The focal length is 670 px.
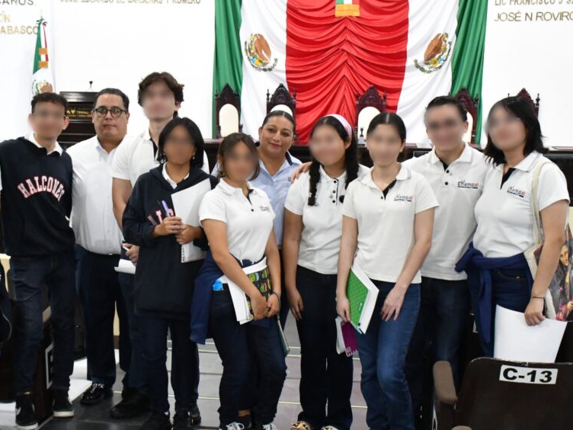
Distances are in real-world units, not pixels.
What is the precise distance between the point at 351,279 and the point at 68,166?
149 centimetres

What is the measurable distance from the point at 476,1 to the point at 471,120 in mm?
1471

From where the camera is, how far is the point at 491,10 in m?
8.48

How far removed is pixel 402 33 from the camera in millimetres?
8491

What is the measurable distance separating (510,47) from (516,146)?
6407 mm

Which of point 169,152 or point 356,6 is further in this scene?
point 356,6

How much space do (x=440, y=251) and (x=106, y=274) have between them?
1.65 meters

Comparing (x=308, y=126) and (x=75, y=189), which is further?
(x=308, y=126)

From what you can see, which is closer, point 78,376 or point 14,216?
point 14,216

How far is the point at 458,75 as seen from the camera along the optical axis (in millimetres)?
8495

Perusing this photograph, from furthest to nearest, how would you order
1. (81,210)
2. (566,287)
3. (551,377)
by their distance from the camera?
1. (81,210)
2. (566,287)
3. (551,377)

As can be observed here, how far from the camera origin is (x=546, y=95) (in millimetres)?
8655

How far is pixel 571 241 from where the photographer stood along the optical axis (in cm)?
269

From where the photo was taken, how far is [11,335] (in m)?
3.12

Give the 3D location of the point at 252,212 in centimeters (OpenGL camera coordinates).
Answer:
(-14, 1, -282)

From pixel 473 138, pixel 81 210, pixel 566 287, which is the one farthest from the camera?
pixel 473 138

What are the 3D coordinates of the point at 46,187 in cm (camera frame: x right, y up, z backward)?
(-112, 13, -308)

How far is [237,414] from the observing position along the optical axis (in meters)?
2.98

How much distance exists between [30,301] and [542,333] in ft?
7.20

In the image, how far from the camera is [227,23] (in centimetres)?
870

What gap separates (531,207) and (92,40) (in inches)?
296

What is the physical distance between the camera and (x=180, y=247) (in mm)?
2895

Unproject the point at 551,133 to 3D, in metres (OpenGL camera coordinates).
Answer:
(3.34, 1.02, -8.74)
